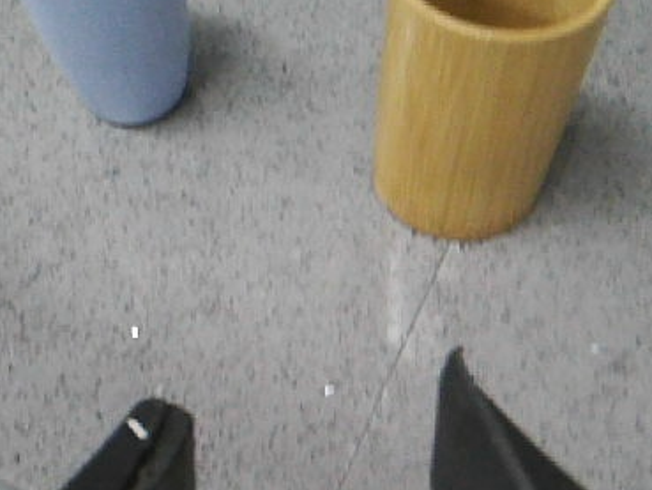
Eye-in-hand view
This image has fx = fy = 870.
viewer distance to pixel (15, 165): 43 cm
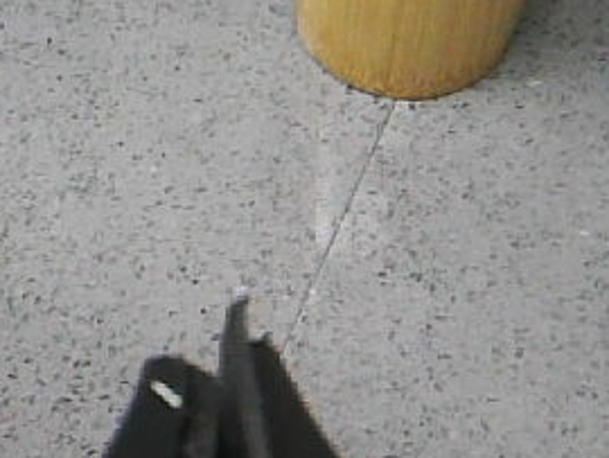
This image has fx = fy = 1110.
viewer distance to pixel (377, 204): 37 cm
